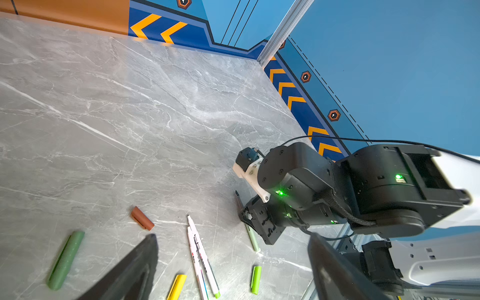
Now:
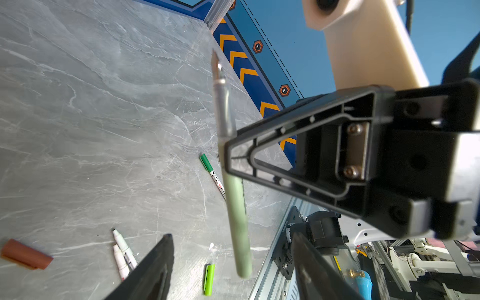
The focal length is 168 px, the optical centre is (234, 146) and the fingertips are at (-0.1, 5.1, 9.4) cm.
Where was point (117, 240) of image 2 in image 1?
[190, 224]
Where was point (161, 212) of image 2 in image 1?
[219, 210]
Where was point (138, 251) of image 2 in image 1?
[203, 237]
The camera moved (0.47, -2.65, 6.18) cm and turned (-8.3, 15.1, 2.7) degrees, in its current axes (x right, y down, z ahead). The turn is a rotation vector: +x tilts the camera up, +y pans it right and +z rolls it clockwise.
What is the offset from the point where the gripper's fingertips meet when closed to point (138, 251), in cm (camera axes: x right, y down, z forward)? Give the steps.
Same point in image 1: (203, 237)
Lens distortion: small
Without the rotation = (203, 237) rotated by (8.3, -15.1, -2.7) degrees = (162, 216)
Shift in y = 216 - 251 = -35 px
Pixels from centre = 216 - 146 = 70 px
Depth = (focal length · move down - pixels from centre · move ahead) / shift = (168 · (-2.65) - 70 · 6.18) / (-35) = (-445.2 - 432.6) / (-35) = -877.8 / (-35) = 25.1 cm
Right of the camera ≈ -14.2 cm
Down from the camera ≈ 14.6 cm
From the fingertips = (right, down, depth) - fingertips = (-14.2, 14.6, 25.1) - (-0.1, 5.1, 9.4) = (-14.1, 9.5, 15.7) cm
Between the fingers? no
